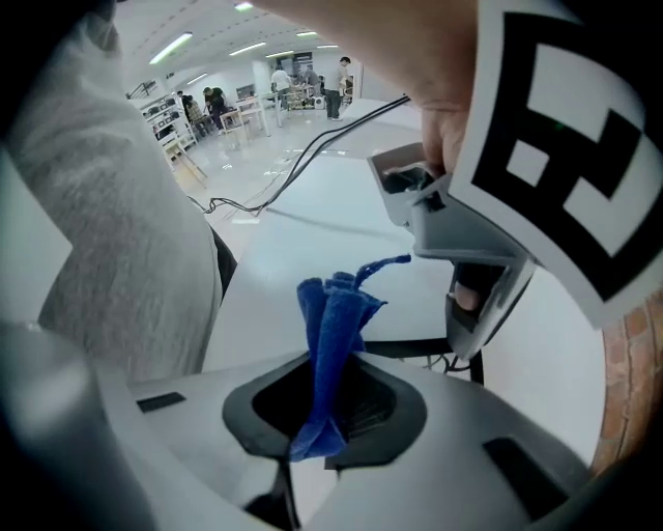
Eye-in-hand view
Which is at less depth: the blue cloth at (332, 332) or the point at (377, 190)?
blue cloth at (332, 332)
Given the point at (228, 220) and the point at (449, 369), return the one closer to the camera.
point at (449, 369)
How far is the point at (393, 338) from me, looking through this camera? Give it in cm. Digits only.
13.0
Can you estimate how far the blue cloth at (332, 332) is from the point at (377, 190)? Give it in cm. Digits only.
24.0
Along the viewing direction, how far away is the point at (243, 178)? Give it in cm. Digits only.
176.4
How much distance lies between the point at (243, 178) and the point at (228, 220), point to point? Give it in cm. Digits only.
75.4
What's nearer the camera in this picture, the point at (226, 197) or the point at (275, 212)?
point at (275, 212)
